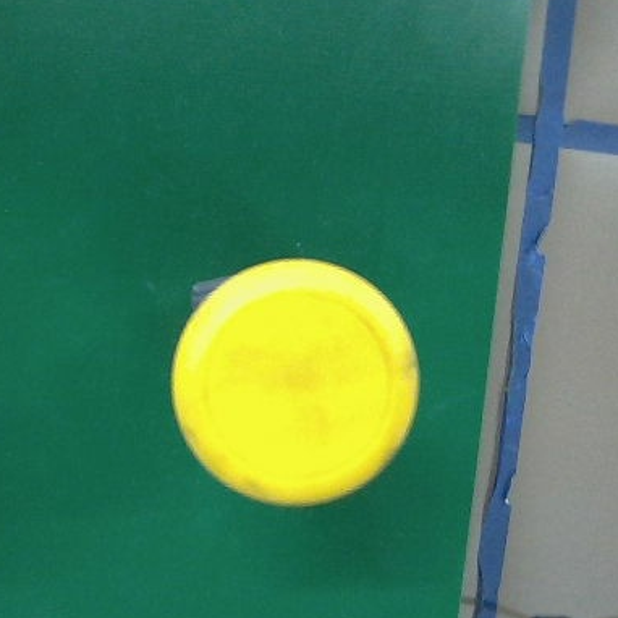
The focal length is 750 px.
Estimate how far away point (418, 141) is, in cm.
18.8
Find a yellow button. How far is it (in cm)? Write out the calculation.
Position in the image: (293, 359)
Edges: (209, 469), (382, 295)
Apparent size = sqrt((382 - 209)^2 + (469 - 295)^2) = 245 px
Actual size ≈ 4.8 cm
Depth = focal length * actual size / apparent size = 750 * 4.8 / 245 = 14.7 cm
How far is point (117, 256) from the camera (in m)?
0.183
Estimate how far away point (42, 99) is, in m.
0.176
